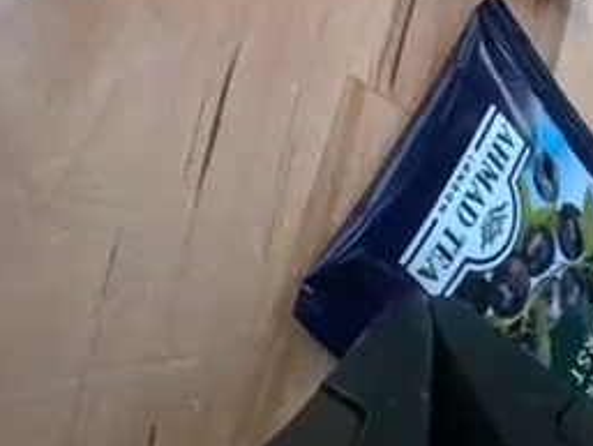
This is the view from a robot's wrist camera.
Q: Depth estimate for the dark blue sachet near (515, 234), please. Use inches. A rough figure will do. Return JSON.
A: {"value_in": 6}
Q: Tell me the distance between the camera and the spot at pixel (349, 125). Use inches. A rough figure will do. Return JSON.
A: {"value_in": 5}
Q: Who's farther from the camera here, the spot at pixel (305, 234) or the spot at pixel (344, 442)? Return JSON.
A: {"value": "spot at pixel (305, 234)"}
Q: Is the spot at pixel (335, 211) less than 4 in from the camera? Return JSON.
A: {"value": false}
Q: Of the spot at pixel (589, 442) and the spot at pixel (361, 68), which one is farther from the camera? Return JSON.
A: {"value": "spot at pixel (361, 68)"}
Q: In this photo, does the spot at pixel (227, 430) lie less than 3 in from the point the shot was taken from? Return JSON.
A: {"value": false}
Q: What's the spatial distance between the spot at pixel (344, 442) and the dark blue sachet near (515, 234), in inches? A rough figure will do. Return JSON.
A: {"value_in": 4}
